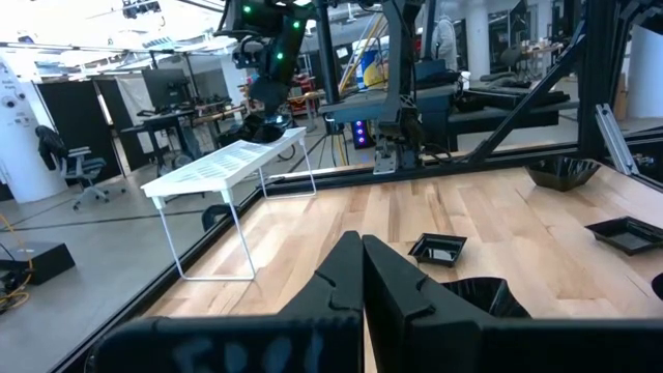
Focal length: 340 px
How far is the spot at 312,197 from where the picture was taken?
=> ~690 mm
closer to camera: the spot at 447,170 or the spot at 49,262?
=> the spot at 447,170
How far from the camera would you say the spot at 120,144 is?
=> ~4616 mm
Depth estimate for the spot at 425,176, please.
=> ~677 mm
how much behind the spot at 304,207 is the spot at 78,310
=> ~1406 mm
